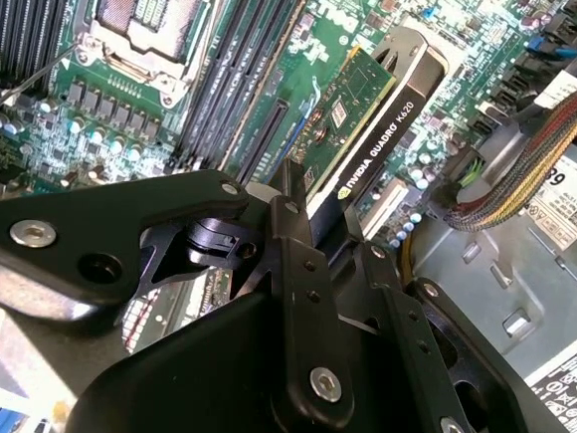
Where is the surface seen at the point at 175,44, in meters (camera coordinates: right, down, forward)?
(-0.069, -0.106, 0.239)

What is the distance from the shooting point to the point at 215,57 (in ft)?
0.800

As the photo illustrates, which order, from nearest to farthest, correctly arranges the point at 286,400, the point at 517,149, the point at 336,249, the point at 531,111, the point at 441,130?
the point at 286,400 < the point at 336,249 < the point at 531,111 < the point at 517,149 < the point at 441,130

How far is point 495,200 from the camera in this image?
20.7 centimetres

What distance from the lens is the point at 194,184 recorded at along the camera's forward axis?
103 millimetres

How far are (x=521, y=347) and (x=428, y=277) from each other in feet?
0.297

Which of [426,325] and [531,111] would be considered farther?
[531,111]

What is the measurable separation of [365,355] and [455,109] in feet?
0.735

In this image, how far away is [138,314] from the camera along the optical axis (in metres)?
0.262

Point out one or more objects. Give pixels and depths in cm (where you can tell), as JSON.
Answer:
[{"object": "open CPU socket", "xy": [142, 15], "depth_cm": 23.1}, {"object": "gpu", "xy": [361, 119]}]

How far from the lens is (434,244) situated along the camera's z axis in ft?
0.940

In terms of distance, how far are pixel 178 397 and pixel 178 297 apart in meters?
0.218

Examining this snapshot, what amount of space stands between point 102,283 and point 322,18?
218 millimetres

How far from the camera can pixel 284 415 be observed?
0.062m

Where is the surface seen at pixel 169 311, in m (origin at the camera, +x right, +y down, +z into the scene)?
(-0.078, 0.062, 0.261)

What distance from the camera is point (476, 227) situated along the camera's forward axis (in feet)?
0.709

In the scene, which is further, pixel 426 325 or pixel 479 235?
pixel 479 235

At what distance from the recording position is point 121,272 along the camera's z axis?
68mm
